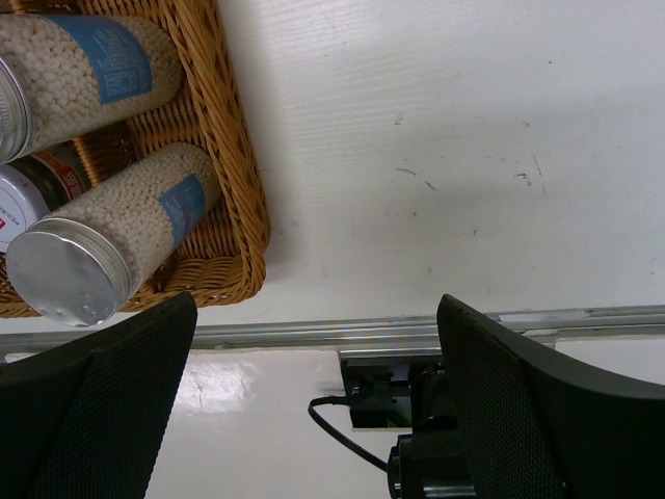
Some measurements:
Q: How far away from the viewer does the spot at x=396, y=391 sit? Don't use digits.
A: Seventeen inches
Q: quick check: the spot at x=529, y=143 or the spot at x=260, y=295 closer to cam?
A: The spot at x=529, y=143
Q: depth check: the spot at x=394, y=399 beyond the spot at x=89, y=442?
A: Yep
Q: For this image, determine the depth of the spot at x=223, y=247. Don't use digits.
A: Fourteen inches
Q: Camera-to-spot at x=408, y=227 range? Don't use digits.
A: Thirteen inches
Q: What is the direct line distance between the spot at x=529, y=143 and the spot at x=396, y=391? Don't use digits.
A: Eleven inches
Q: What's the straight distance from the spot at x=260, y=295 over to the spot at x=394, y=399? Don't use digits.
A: Seven inches
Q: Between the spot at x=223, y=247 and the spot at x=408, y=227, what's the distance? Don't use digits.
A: Six inches
